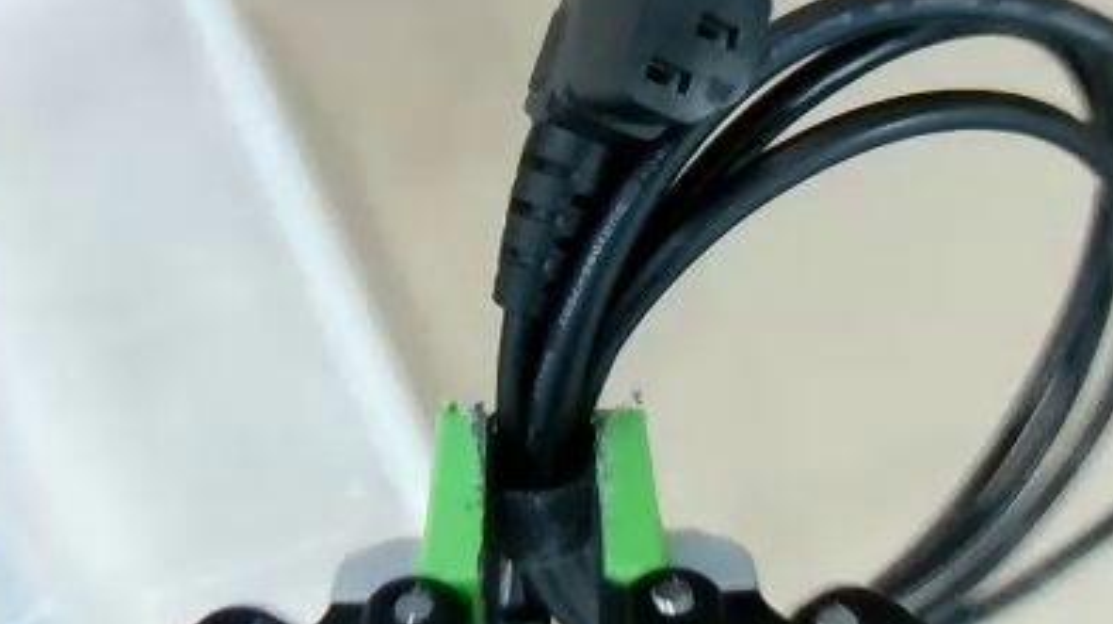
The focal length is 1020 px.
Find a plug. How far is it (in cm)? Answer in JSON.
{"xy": [656, 35], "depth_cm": 12.3}
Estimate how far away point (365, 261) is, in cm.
41.2
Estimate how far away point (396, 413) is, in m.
0.408
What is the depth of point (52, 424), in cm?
41.1
